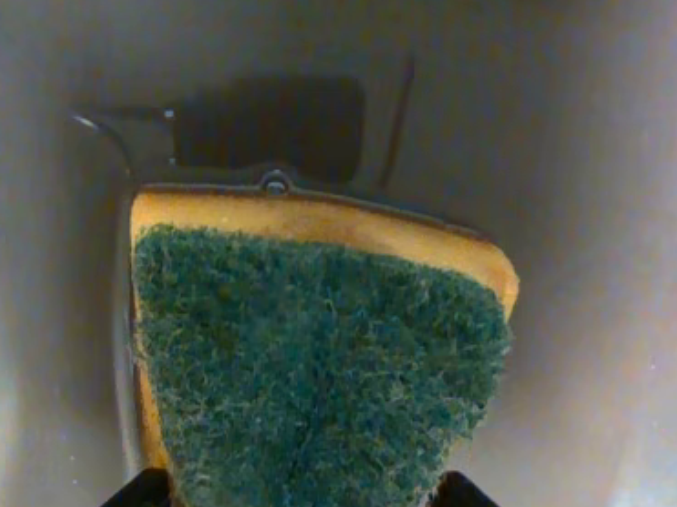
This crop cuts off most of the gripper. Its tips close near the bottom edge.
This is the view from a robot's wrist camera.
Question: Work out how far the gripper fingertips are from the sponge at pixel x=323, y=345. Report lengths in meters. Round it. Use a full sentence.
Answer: The sponge at pixel x=323, y=345 sits 0.03m from the gripper's fingertips.

